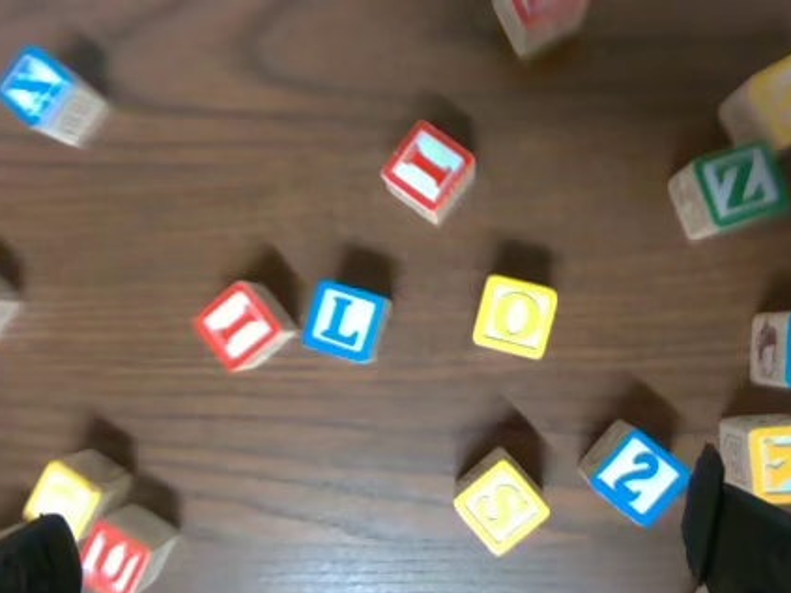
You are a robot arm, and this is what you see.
The yellow block @ (x=517, y=311) has a width of 3.0 centimetres.
The green block @ (x=741, y=180) has a width of 3.0 centimetres.
Between the pale block @ (x=85, y=485) and the green block @ (x=741, y=180), the distance is 31.3 centimetres.
